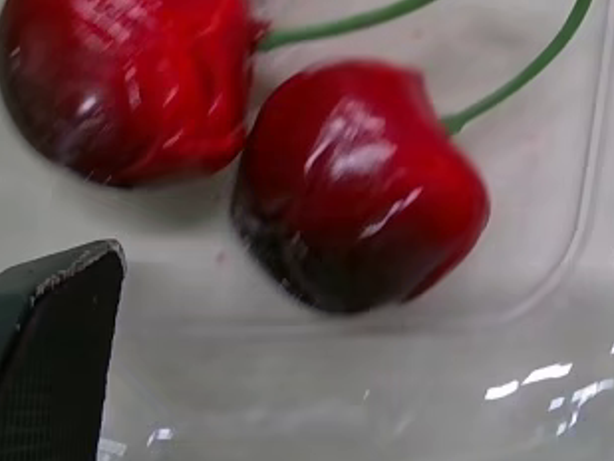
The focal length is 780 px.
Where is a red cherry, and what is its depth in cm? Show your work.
Position in the image: (356, 203)
Endpoints: (287, 82), (414, 297)
Span in the image = sqrt((414 - 287)^2 + (297 - 82)^2) = 250 px
Actual span ≈ 3.3 cm
Depth = focal length * actual span / span in the image = 780 * 3.3 / 250 = 10.3 cm
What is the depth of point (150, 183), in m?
0.097
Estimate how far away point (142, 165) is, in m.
0.094
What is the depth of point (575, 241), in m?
0.125
